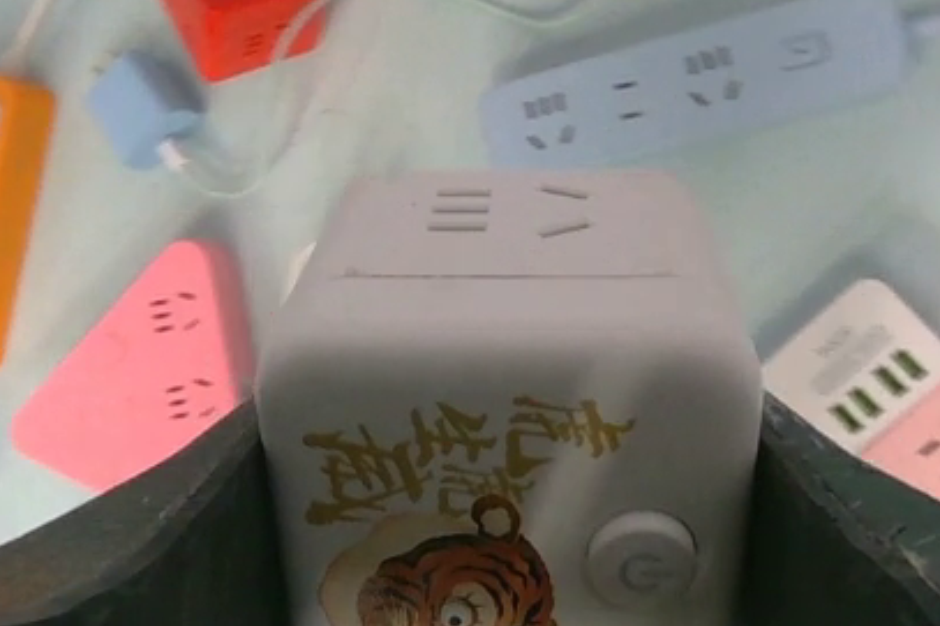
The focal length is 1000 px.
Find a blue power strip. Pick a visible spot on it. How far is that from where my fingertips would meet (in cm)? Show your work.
Where the fingertips would meet: pixel (514, 393), depth: about 14.9 cm
Blue power strip: pixel (807, 56), depth: about 38.9 cm
Forward = object depth - fingertip depth = 38.9 - 14.9 = 24.0 cm
Right of the fingertips: about 11.4 cm
Down from the fingertips: about -10.4 cm
Total distance = sqrt(forward^2 + right^2 + down^2) = sqrt(24.0^2 + 11.4^2 + (-10.4)^2) = 28.5 cm
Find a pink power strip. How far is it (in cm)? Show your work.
Pixel: (153, 377)
Edges: (68, 474), (236, 287)
Size in pixels = sqrt((236 - 68)^2 + (474 - 287)^2) = 251 px
True size: about 12.3 cm
Distance from the camera = focal length * true size / size in pixels = 1000 * 12.3 / 251 = 49.0 cm
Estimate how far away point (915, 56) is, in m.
0.402
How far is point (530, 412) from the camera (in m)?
0.105
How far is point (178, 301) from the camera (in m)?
0.473
